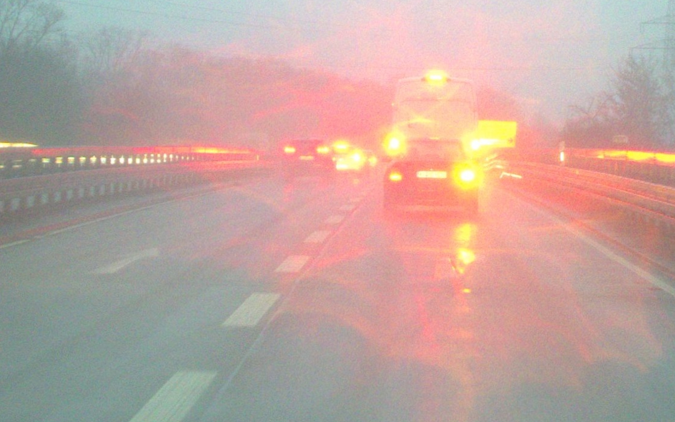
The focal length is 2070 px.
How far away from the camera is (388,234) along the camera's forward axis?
35.4 metres

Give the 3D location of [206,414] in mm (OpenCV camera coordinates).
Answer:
(-701, 1079, 11151)

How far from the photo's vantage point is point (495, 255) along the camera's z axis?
35398mm

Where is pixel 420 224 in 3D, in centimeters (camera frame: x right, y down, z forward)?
(142, 24, 3532)

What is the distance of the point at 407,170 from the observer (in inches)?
1390

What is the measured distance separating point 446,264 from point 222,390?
23.6m

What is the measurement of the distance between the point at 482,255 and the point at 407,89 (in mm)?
10562

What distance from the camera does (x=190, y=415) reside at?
36.5ft

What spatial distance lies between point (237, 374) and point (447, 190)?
22889mm

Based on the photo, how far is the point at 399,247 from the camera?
3527 cm

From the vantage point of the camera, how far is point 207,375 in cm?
1243

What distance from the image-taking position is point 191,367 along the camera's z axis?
12627mm

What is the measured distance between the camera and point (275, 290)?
18.9 metres

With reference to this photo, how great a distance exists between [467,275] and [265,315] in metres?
18.7

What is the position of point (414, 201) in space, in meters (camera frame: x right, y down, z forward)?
(1.32, -0.17, 35.43)

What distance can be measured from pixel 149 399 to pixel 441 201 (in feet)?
79.6

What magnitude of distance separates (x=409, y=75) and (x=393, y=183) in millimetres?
9965

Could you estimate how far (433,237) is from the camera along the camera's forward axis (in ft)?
116
